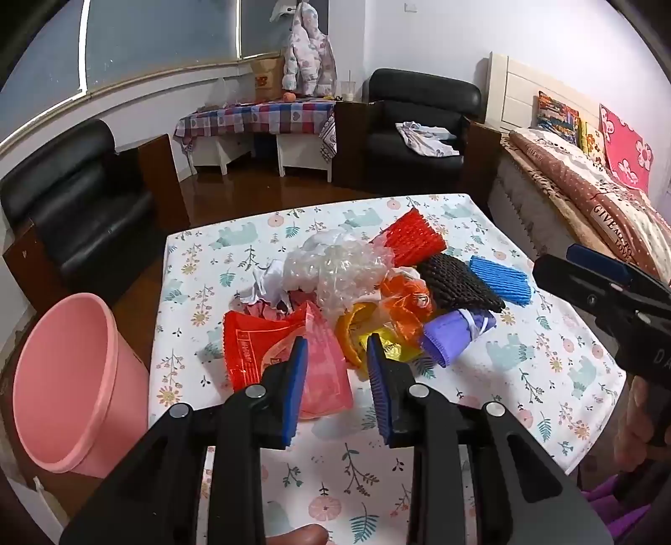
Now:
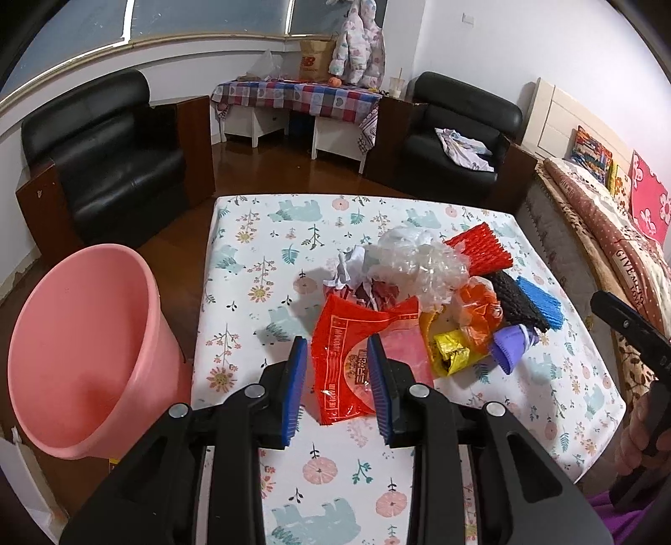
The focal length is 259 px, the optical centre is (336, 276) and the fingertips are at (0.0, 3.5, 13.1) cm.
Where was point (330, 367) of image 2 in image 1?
[247, 376]
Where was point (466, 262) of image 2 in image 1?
[387, 254]
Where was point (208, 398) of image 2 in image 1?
[158, 412]
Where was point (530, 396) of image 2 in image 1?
[492, 385]
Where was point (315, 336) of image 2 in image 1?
[225, 350]
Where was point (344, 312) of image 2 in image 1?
[246, 325]
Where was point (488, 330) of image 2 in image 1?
[418, 322]
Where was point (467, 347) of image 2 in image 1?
[397, 343]
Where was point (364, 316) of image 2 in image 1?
[266, 326]
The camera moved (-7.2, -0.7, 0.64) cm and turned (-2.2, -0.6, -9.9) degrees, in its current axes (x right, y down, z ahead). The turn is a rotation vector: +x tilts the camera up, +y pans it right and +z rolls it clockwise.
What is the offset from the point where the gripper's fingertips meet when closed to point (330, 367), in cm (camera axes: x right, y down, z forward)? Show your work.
In image 1: (247, 376)
Lens distortion: too large to triangulate
Depth ≈ 17.3 cm
Right of the camera ≈ -0.5 cm
Down from the camera ≈ 6.3 cm
Offset = (right, down, depth) - fingertips = (-0.5, 6.3, 17.3) - (0.0, 3.5, 13.1) = (-0.5, 2.8, 4.2) cm
Between the fingers? no
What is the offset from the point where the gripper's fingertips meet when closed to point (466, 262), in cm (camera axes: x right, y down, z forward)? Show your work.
In image 1: (387, 254)
Lens distortion: too large to triangulate
Depth ≈ 22.4 cm
Right of the camera ≈ 12.4 cm
Down from the camera ≈ -1.4 cm
Offset = (right, down, depth) - fingertips = (12.4, -1.4, 22.4) - (0.0, 3.5, 13.1) = (12.4, -4.9, 9.3) cm
Between the fingers? no
